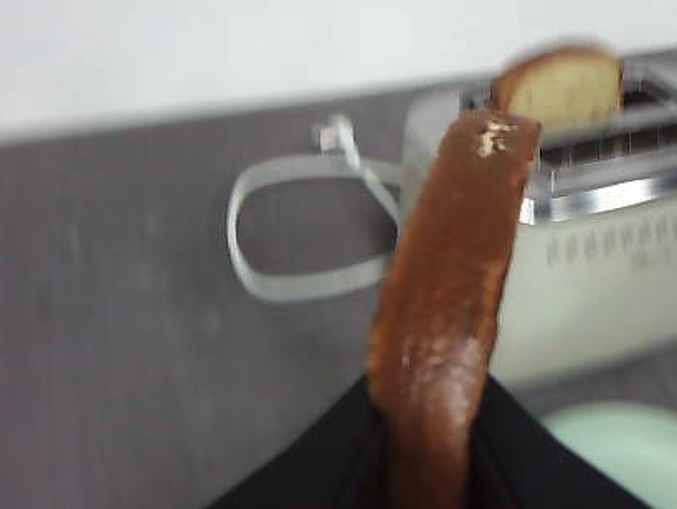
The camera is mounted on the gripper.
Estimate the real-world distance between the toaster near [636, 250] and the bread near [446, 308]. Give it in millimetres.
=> ~393 mm.
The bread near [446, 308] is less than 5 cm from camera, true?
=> No.
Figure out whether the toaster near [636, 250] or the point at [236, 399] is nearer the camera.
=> The toaster near [636, 250].
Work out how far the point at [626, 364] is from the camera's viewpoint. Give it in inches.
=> ~21.9 in.
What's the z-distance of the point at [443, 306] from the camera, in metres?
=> ~0.099 m.
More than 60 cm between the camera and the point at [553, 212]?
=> No.
